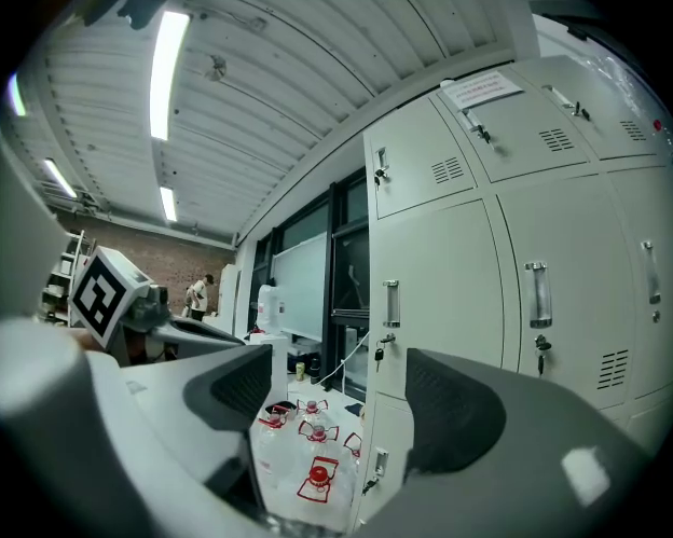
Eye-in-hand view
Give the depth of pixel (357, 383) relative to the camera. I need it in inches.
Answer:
roughly 52.2 inches
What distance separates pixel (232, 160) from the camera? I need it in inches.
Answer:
roughly 66.1 inches
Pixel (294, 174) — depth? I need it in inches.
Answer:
roughly 75.6 inches
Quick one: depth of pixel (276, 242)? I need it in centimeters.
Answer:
roughly 298.3 centimeters
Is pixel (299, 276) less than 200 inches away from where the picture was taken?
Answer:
yes
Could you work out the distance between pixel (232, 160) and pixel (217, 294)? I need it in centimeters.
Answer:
roughly 330.6 centimeters
